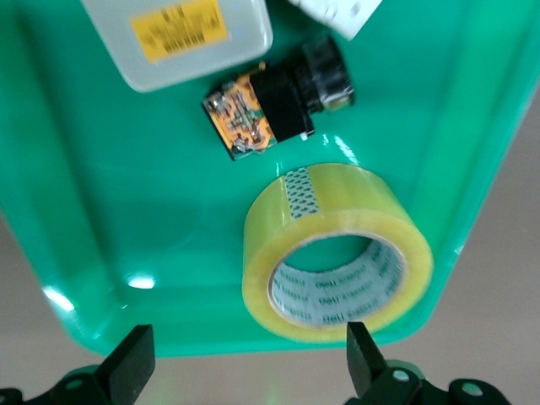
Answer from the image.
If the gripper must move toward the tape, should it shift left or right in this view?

Right.

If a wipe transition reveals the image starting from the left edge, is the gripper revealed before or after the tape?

Before.

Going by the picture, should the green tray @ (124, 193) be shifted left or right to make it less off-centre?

Right.

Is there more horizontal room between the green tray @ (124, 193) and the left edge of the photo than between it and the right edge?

No.

